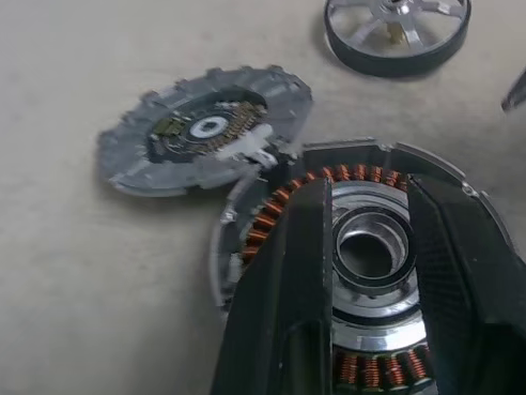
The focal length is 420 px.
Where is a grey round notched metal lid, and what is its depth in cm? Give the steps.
Location: (214, 127)
Edge pixels: (99, 169), (310, 93)
Apparent size = √((310 - 99)² + (169 - 93)²) = 224 px
Physical size ≈ 8.5 cm
Depth = focal length × physical size / apparent size = 420 × 8.5 / 224 = 15.9 cm
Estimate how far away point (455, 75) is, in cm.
21.5
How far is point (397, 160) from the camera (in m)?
0.147
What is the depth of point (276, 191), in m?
0.140
